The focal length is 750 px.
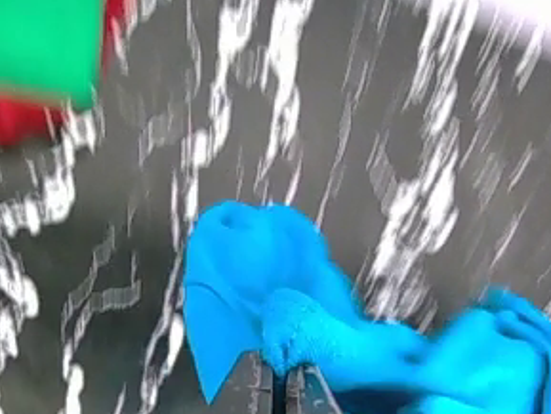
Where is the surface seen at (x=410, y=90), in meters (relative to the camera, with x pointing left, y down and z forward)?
(-0.112, -0.095, 0.625)

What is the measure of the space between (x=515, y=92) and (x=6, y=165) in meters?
0.423

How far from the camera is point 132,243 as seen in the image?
0.524 m

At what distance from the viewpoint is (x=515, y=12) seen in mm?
652

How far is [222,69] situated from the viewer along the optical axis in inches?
22.93

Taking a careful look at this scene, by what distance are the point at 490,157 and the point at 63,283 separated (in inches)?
14.19

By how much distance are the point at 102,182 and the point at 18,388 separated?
152 millimetres

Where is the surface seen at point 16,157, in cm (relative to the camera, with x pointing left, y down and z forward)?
(17.8, -3.3, 51.9)

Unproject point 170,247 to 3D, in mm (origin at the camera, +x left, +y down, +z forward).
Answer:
(74, 29, 530)

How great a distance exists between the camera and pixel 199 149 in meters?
0.558

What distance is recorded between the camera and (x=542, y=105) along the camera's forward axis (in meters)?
0.660

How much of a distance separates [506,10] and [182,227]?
1.124 ft

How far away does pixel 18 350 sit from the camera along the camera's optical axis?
1.581 ft

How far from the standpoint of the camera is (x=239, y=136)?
570mm

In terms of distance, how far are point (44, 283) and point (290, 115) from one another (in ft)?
0.737

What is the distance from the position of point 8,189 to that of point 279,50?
23.3 centimetres

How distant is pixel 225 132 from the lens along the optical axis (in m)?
0.568

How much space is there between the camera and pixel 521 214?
62.1cm
